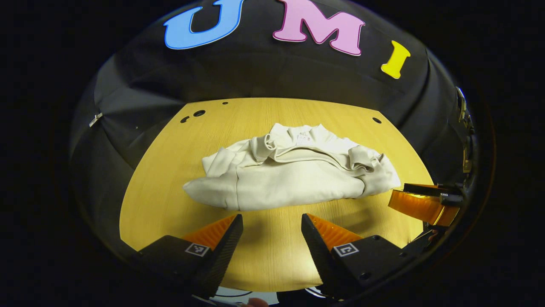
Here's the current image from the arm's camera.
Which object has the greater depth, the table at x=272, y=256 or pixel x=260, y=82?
Seen from the camera, of the table at x=272, y=256 and pixel x=260, y=82 the further one is pixel x=260, y=82.
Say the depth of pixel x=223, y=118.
The camera is separated from pixel x=223, y=118 by 45.8 centimeters.
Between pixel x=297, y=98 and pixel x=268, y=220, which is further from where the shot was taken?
Of pixel x=268, y=220 and pixel x=297, y=98, the more distant from the viewpoint is pixel x=297, y=98.
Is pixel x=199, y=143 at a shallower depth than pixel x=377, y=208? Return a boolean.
False
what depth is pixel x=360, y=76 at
The camera sees pixel x=360, y=76 at a depth of 43.4 centimeters.
